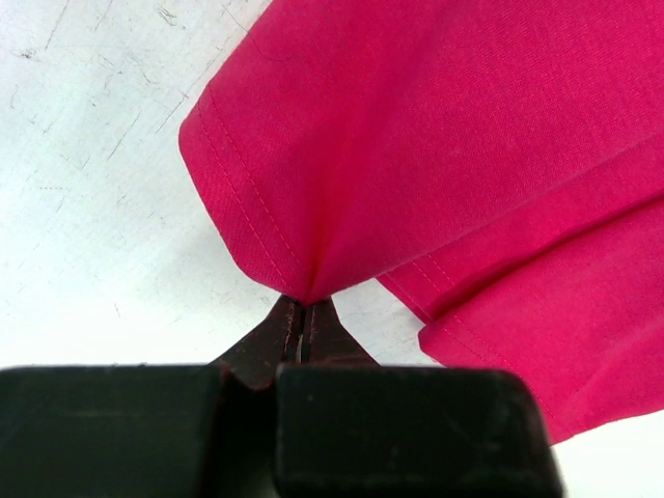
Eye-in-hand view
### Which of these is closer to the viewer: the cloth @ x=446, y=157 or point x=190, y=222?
The cloth @ x=446, y=157.

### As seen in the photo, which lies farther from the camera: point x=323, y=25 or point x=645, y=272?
Point x=645, y=272.

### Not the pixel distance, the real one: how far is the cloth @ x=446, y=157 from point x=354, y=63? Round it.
4 cm.

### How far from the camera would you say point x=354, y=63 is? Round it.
12 cm.

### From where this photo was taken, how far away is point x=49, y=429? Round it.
3 cm.

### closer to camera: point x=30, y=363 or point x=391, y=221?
Point x=391, y=221.

